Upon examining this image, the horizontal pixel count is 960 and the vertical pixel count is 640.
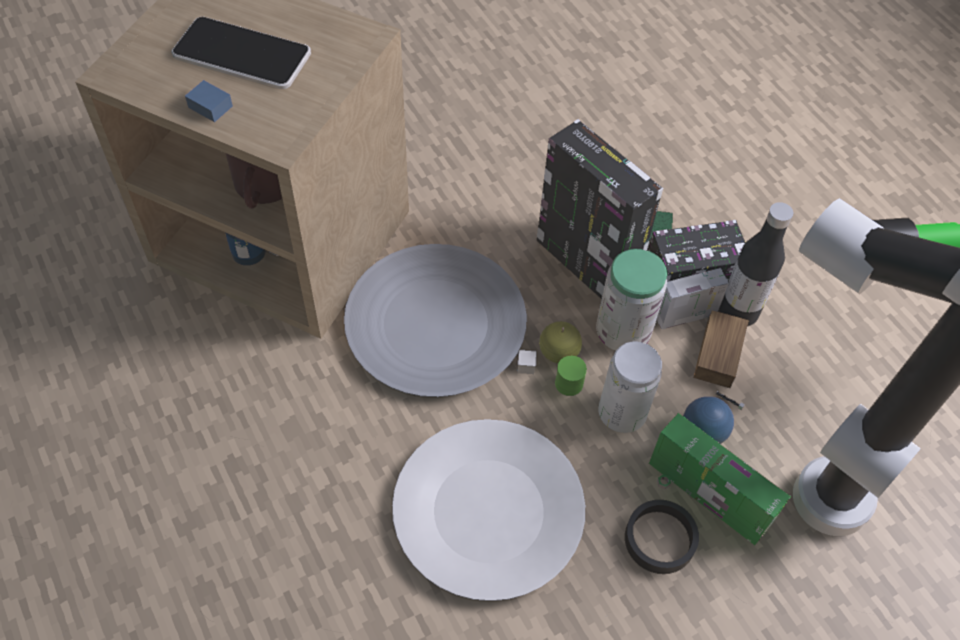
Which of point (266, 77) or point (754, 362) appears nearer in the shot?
point (266, 77)

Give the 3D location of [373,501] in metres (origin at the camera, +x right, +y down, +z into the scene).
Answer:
(-0.139, 0.237, 1.354)

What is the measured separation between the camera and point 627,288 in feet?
4.485

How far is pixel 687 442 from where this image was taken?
4.291ft

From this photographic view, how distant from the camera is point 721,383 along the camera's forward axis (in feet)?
4.779

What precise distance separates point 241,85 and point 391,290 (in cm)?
39.7

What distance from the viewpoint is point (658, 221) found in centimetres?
158.4

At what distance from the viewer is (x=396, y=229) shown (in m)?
1.599

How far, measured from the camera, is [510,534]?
1.330 meters

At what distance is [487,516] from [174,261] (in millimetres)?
605

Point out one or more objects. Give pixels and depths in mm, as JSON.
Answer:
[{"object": "plate", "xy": [435, 320], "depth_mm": 1505}, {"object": "bottle", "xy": [757, 267], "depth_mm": 1401}]

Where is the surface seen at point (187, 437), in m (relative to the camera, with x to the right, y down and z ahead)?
(-0.394, 0.158, 1.397)

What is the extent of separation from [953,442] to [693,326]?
0.385 metres

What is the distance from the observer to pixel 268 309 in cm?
149.3

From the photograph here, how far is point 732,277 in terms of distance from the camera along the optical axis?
146.2 centimetres

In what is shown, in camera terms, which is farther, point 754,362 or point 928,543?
point 754,362

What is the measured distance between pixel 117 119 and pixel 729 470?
891 mm

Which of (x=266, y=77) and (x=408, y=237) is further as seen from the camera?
(x=408, y=237)
